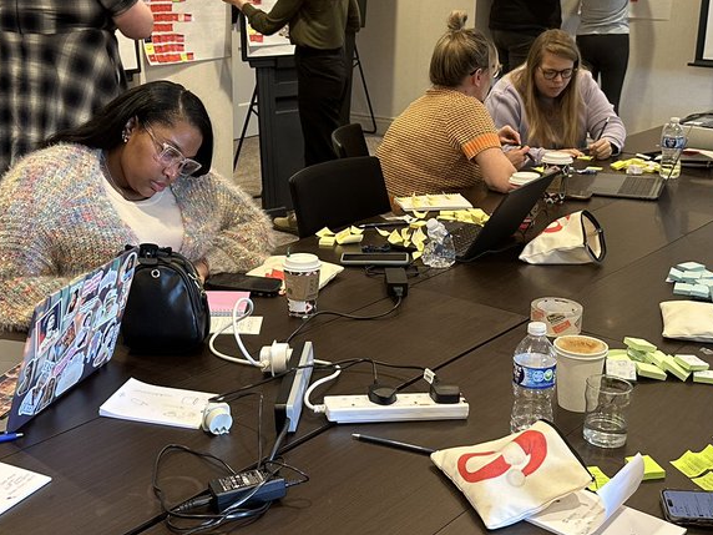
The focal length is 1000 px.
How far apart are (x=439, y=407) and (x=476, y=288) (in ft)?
2.34

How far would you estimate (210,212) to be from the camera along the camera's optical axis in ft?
8.17

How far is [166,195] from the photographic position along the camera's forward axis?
240cm

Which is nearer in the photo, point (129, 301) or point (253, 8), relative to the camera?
point (129, 301)

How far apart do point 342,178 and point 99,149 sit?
1.03m

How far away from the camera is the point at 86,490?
146 centimetres

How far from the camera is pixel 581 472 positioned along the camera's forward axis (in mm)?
1492

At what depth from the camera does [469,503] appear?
1486 mm

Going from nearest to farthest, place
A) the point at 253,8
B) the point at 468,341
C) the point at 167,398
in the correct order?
the point at 167,398
the point at 468,341
the point at 253,8

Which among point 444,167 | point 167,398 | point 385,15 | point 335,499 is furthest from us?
point 385,15

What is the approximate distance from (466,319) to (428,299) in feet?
0.47

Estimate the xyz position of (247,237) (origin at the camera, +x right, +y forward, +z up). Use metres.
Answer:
(-0.28, 2.53, 0.08)

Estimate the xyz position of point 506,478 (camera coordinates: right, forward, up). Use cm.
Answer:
(22, 148, -30)

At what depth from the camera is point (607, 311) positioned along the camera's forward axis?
228cm

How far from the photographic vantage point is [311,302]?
7.11 ft

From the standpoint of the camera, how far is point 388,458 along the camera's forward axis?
5.28 feet

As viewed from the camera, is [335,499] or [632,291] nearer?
[335,499]

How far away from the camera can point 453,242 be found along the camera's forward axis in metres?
2.66

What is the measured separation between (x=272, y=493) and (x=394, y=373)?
19.8 inches

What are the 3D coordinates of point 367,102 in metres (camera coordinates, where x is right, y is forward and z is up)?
(0.08, 7.59, 1.26)

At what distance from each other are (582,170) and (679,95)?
10.8ft

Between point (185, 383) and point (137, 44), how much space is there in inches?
129

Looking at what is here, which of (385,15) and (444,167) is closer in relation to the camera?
(444,167)
